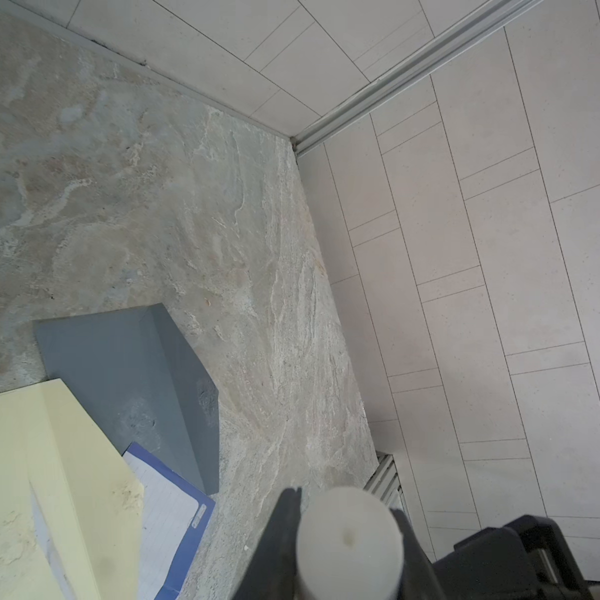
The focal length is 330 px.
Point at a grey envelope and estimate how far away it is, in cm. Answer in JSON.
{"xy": [122, 357], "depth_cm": 35.7}
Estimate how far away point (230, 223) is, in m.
0.533
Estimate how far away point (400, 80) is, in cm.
66.3
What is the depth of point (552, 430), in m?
0.643
